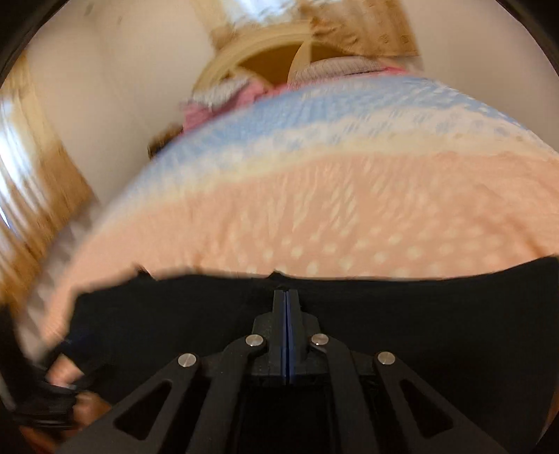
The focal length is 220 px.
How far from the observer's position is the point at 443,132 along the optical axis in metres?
0.264

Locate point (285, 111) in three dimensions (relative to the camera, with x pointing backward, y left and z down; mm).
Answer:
(-627, -20, -375)

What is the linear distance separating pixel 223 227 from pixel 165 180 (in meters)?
0.410

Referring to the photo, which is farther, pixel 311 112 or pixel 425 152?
pixel 311 112

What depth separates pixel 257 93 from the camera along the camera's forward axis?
118.0 cm

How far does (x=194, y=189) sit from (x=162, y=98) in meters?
1.919

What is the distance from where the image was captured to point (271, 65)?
1320mm

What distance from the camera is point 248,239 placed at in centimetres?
20.1

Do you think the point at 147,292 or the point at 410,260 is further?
the point at 147,292

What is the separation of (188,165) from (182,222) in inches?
12.22

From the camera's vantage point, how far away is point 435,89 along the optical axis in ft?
1.592

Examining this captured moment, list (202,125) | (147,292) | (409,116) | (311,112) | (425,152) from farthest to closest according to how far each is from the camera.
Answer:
(202,125)
(311,112)
(409,116)
(425,152)
(147,292)

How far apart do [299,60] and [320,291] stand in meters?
1.729

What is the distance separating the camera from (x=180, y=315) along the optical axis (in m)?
0.148

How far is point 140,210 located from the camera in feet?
1.488

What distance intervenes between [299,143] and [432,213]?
0.933ft

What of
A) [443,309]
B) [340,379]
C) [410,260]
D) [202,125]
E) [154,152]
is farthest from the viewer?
[154,152]

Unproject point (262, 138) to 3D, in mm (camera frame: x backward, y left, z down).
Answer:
(-472, 40, -206)

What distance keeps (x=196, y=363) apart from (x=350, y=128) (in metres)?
0.415

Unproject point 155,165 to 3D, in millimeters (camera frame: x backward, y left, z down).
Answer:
(-832, 559, -287)

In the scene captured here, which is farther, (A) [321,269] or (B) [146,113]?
(B) [146,113]

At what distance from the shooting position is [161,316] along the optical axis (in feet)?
0.502

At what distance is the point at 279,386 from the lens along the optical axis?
0.062 metres
